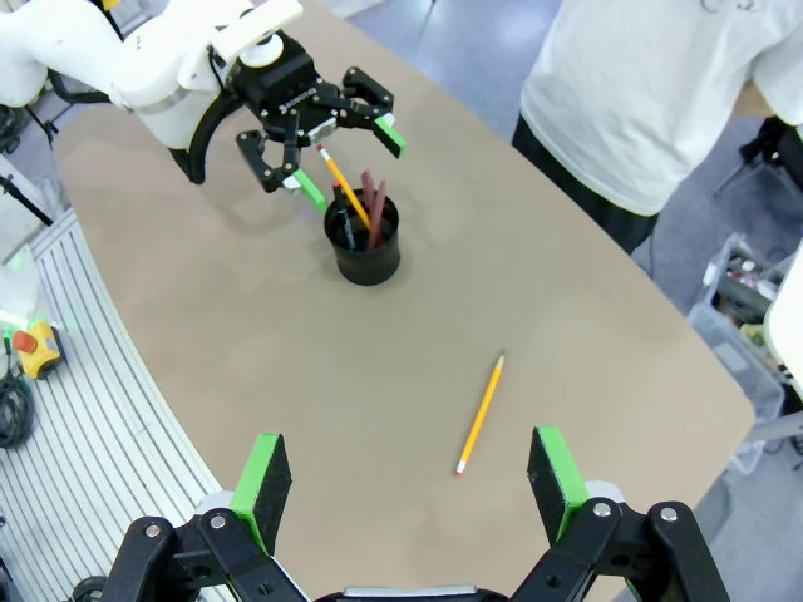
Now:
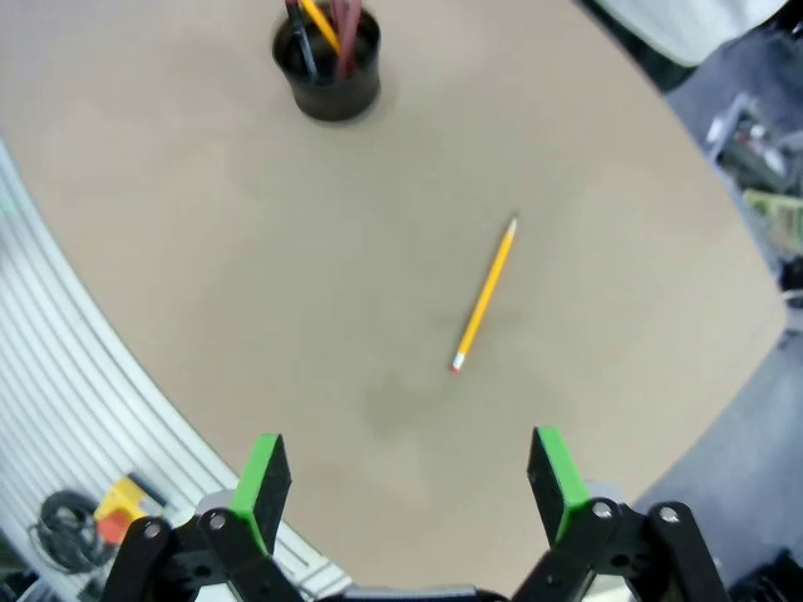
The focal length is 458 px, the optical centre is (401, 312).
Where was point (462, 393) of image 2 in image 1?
[464, 491]
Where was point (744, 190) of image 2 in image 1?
[741, 325]
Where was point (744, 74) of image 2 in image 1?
[735, 214]
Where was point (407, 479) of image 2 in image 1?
[418, 565]
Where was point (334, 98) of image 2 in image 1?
[367, 262]
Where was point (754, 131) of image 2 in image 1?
[745, 265]
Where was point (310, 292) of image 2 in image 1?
[345, 410]
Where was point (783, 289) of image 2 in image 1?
[790, 410]
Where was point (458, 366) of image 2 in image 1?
[461, 471]
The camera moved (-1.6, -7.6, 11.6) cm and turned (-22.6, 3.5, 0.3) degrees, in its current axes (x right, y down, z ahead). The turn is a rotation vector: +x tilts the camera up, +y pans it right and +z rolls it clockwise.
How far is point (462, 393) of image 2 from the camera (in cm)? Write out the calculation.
Match in image 1: (464, 491)
Lens distortion: too large to triangulate
Depth by eye ≈ 41.8 cm
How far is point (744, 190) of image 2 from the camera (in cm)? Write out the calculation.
Match in image 1: (741, 325)
Lens distortion: too large to triangulate
Depth by eye ≈ 121.1 cm
